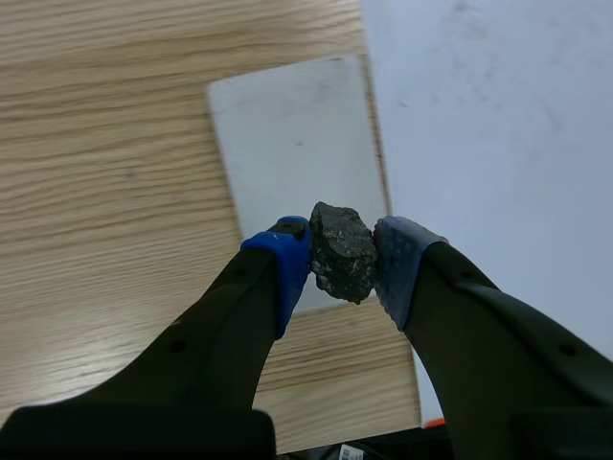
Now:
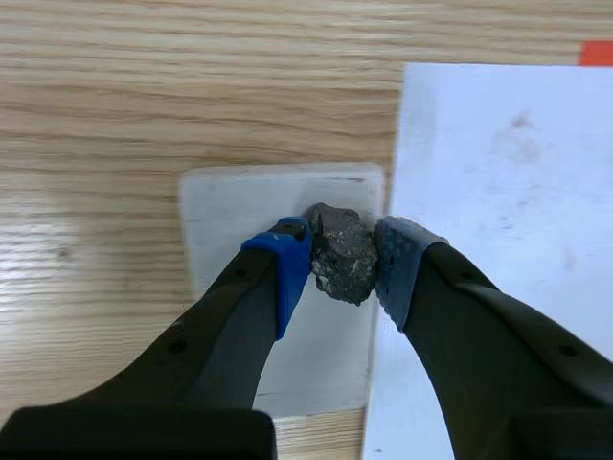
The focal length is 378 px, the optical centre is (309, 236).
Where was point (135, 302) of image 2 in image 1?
[184, 212]
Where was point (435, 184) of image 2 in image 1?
[408, 70]
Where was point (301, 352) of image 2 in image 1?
hidden
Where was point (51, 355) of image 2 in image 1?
[121, 274]
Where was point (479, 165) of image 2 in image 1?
[440, 47]
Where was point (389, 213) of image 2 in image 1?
[377, 100]
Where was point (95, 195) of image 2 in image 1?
[149, 122]
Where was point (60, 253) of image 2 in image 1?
[126, 175]
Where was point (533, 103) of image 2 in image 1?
out of view
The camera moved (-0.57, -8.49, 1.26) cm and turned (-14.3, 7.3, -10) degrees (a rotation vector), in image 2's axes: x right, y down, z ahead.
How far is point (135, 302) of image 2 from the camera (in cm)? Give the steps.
In image 1: (184, 212)
Lens distortion: small
Without the rotation = (184, 212) rotated by (14.3, -7.3, 10) degrees = (134, 81)
Disparity in y = 81 − 302 = -221 px
Pixels from centre = 81 − 236 = -155 px
Depth = (focal length × move down − pixels from centre × move ahead) ÷ disparity = (378 × (-8.49) − (-155) × 1.26) ÷ (-221) = (-3209.22 − (-195.3)) ÷ (-221) = -3013.92 ÷ (-221) = 13.6 cm
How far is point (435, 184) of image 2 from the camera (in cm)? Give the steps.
In image 1: (408, 70)
Lens distortion: small
Without the rotation = (408, 70) rotated by (14.3, -7.3, 10) degrees = (408, -31)
Disparity in y = -31 − 184 = -215 px
Pixels from centre = -31 − 236 = -267 px
Depth = (focal length × move down − pixels from centre × move ahead) ÷ disparity = (378 × (-8.49) − (-267) × 1.26) ÷ (-215) = (-3209.22 − (-336.42)) ÷ (-215) = -2872.8 ÷ (-215) = 13.4 cm
